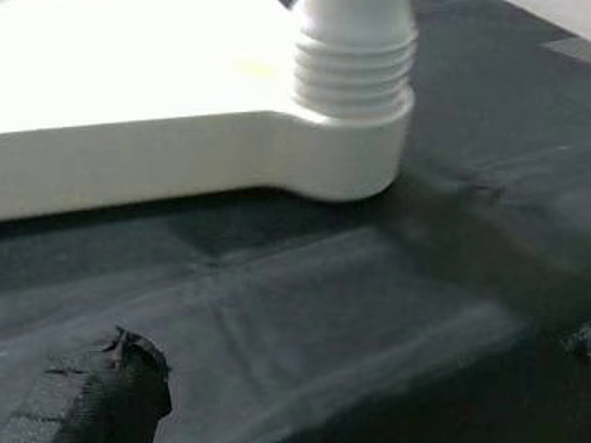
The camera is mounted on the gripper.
<question>Seen from the camera, which is farther off, the point at (148, 157) or the point at (107, 374)?
A: the point at (107, 374)
B: the point at (148, 157)</question>
<answer>B: the point at (148, 157)</answer>
<question>What's the z-distance of the point at (33, 391) from the camera?
A: 47 centimeters
B: 14 centimeters
C: 26 centimeters
D: 8 centimeters</question>
<answer>D: 8 centimeters</answer>
<question>quick q: the point at (535, 117) farther from cam than the point at (259, 323)?
A: No
B: Yes</question>
<answer>B: Yes</answer>
<question>Give me the range from the camera to the point at (311, 373).
A: 33 centimeters
B: 10 centimeters
C: 18 centimeters</question>
<answer>C: 18 centimeters</answer>
<question>Work out how far the point at (175, 293) is from the camera's viewpoint.
A: 20 centimeters
B: 38 centimeters</question>
<answer>A: 20 centimeters</answer>
<question>Tell me how far it is between the point at (148, 157) and the point at (259, 323).
A: 8 centimeters
B: 5 centimeters
C: 3 centimeters
D: 2 centimeters</question>
<answer>A: 8 centimeters</answer>
<question>If you stretched a string from the point at (175, 293) straight to the point at (311, 373), how long would it be?
A: 5 centimeters
B: 9 centimeters</question>
<answer>A: 5 centimeters</answer>
